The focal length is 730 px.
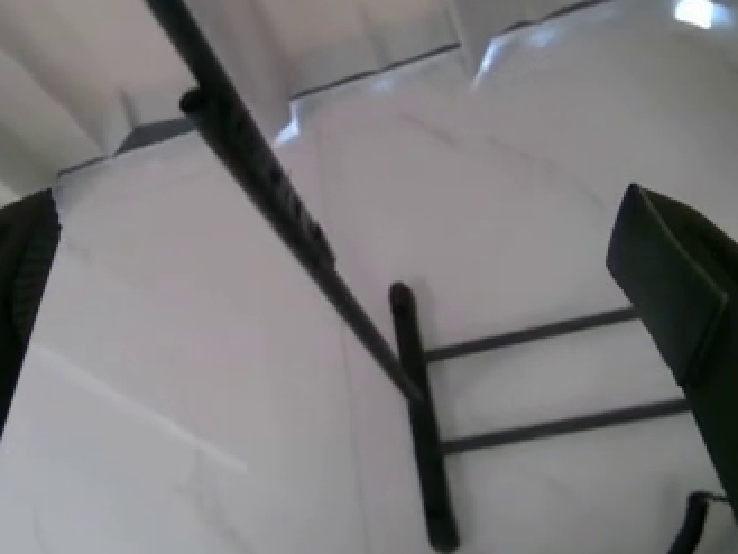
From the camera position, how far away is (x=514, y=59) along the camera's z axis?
4.301 feet

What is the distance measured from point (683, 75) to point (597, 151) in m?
0.19

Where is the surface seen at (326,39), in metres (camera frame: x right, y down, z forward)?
(-0.077, -0.426, 1.282)

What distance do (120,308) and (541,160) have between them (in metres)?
0.77

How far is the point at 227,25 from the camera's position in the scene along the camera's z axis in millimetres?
1136

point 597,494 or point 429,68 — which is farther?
point 429,68

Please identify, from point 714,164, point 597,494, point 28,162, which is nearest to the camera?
point 597,494

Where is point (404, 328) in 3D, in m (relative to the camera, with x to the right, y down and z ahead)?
(0.051, 0.076, 1.122)

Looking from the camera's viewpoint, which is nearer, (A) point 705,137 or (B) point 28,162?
(A) point 705,137

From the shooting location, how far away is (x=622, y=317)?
1.08m

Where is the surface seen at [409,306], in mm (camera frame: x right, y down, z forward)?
(59, 43, 1139)

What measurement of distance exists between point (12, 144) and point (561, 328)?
102.6cm

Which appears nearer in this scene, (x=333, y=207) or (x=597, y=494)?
(x=597, y=494)

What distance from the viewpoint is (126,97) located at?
4.421 feet

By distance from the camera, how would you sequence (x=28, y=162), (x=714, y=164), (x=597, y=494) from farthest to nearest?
(x=28, y=162), (x=714, y=164), (x=597, y=494)

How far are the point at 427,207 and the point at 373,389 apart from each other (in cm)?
32.0

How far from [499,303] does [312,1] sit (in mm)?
574

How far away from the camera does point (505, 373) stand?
108.5 centimetres

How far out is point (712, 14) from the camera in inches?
49.26

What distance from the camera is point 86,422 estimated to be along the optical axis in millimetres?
1193

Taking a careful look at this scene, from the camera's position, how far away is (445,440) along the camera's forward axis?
3.480ft

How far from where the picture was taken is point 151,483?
1127 millimetres

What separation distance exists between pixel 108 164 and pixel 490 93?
29.75 inches
